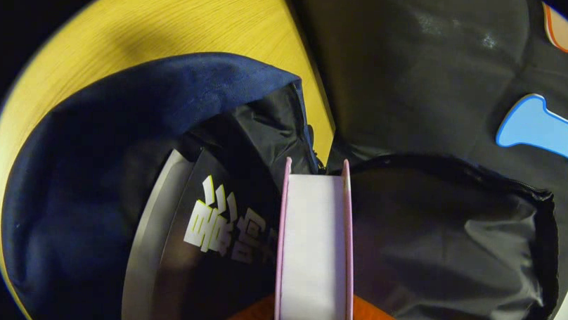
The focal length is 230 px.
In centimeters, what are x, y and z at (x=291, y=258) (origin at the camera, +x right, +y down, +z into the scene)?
(0.3, 5.5, 10.2)

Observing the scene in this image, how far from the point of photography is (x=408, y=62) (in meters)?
0.252

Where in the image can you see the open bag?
(79, 175)

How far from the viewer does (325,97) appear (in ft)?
1.320

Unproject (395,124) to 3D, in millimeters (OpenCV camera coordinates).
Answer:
(204, -85, 383)

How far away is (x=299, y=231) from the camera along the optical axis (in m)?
0.111

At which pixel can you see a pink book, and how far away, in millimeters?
(313, 273), 95 millimeters

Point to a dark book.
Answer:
(219, 238)

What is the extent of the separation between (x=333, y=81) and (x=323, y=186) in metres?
0.290

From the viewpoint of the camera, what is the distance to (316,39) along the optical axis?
286mm

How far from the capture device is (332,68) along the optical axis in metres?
0.330

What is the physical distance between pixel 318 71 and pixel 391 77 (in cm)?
12.0

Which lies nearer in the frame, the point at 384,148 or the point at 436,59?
the point at 436,59

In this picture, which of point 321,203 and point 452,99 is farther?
point 452,99

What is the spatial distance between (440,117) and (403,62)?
0.443 feet

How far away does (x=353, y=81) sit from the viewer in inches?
13.17

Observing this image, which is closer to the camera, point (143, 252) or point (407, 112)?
point (143, 252)

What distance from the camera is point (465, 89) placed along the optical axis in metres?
0.239

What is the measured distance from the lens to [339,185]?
12.7cm

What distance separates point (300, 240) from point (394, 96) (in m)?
0.323
